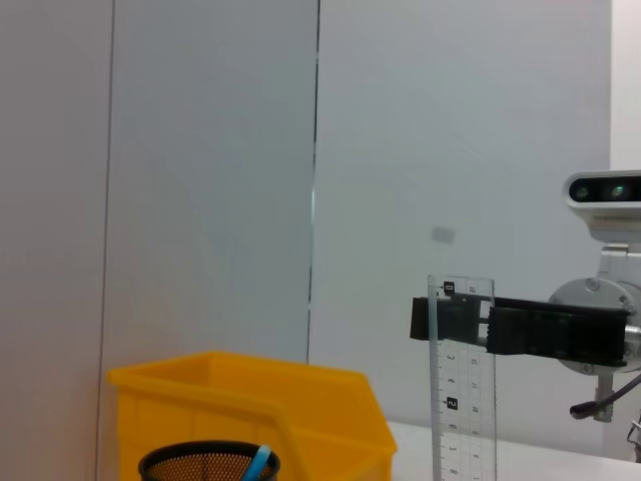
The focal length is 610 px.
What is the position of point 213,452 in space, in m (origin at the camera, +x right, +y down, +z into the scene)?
(-0.066, 0.139, 0.408)

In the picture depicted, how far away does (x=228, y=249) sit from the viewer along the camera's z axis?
29.42 inches

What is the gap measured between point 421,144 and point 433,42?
14.5 centimetres

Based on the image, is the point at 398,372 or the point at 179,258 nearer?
the point at 179,258

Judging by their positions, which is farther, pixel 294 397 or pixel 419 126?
pixel 419 126

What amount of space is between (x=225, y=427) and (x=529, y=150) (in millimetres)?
553

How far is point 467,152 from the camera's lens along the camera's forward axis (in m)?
0.846

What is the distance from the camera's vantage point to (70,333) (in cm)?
53.8

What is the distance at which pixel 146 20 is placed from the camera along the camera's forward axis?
0.621 meters

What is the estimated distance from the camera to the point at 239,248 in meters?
0.767

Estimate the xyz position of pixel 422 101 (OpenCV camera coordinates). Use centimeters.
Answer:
(15.5, -20.3, 87.6)

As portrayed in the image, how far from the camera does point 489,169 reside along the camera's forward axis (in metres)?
0.832

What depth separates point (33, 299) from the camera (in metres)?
0.504

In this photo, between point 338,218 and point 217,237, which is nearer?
point 217,237

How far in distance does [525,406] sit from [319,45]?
0.602 m

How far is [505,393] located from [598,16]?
0.500m

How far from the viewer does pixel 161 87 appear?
2.101 ft

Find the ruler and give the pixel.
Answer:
(462, 387)
